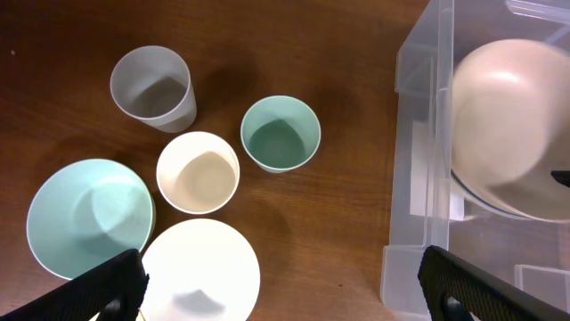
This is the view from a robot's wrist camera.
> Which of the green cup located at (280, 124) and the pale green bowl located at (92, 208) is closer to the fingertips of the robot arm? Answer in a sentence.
My pick is the green cup.
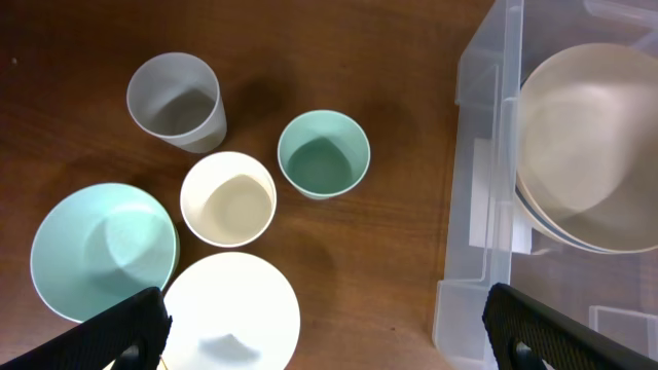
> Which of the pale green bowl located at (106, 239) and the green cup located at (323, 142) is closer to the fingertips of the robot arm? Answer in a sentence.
My pick is the green cup.
